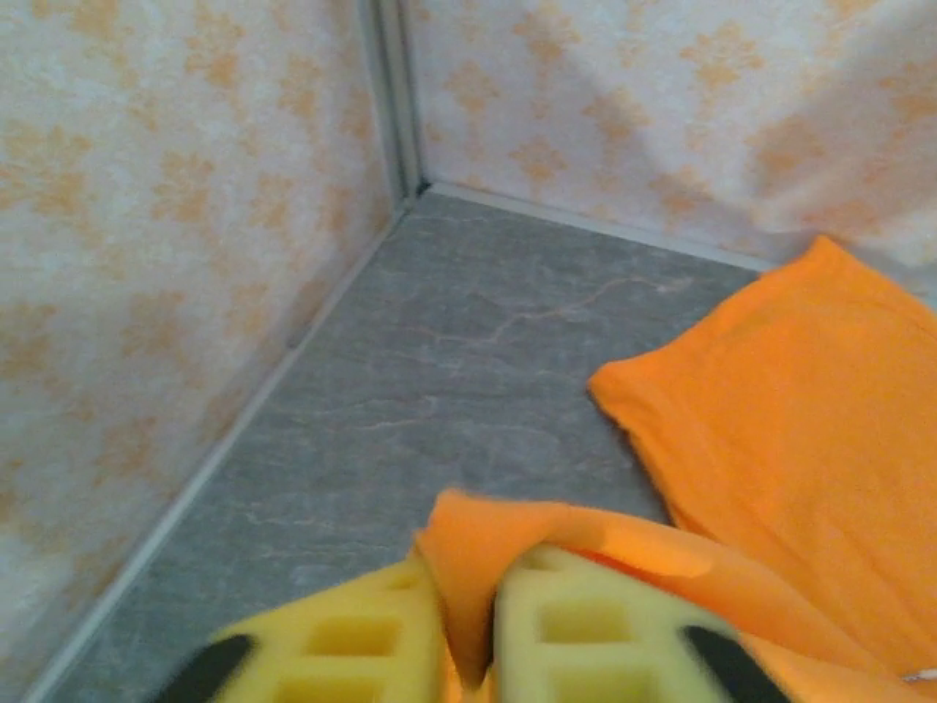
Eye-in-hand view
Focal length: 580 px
### Q: how far are the fingertips from the orange shorts at pixel [791, 425]?
40.5 centimetres.

